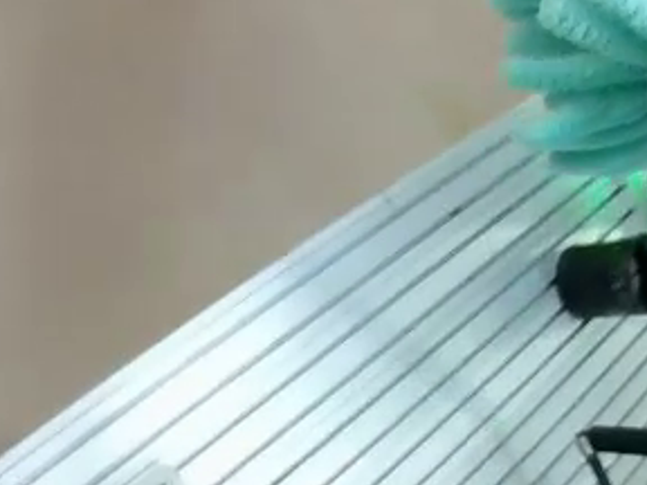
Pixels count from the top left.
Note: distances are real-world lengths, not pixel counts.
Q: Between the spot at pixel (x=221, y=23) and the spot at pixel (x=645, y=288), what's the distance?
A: ~440 mm
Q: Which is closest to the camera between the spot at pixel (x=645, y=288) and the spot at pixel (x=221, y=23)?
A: Should be the spot at pixel (x=221, y=23).
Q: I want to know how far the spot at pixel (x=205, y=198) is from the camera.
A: Estimated at 524 mm.
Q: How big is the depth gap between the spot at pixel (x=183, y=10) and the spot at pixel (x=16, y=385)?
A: by 121 mm
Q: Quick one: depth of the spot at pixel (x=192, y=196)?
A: Estimated at 516 mm.
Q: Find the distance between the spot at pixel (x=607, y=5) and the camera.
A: Roughly 137 mm from the viewpoint.
